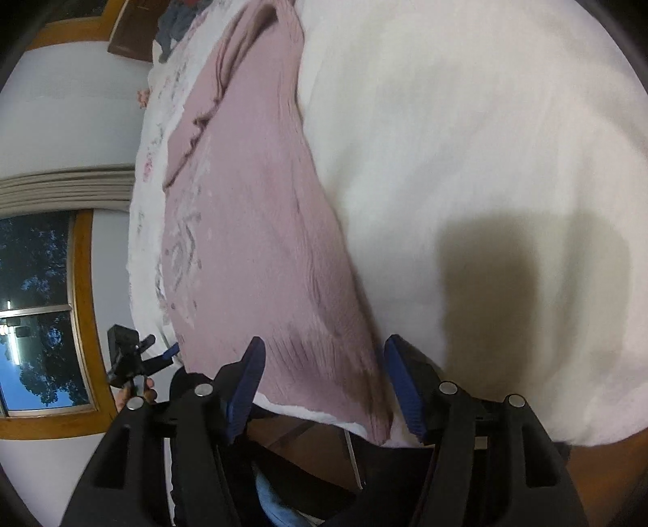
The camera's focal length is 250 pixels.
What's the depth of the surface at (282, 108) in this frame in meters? The camera is 0.144 meters from the surface at (282, 108).
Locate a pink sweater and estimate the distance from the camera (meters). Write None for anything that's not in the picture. (251, 227), 0.181 meters
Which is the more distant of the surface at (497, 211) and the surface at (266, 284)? The surface at (266, 284) is the farther one.
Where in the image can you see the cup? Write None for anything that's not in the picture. None
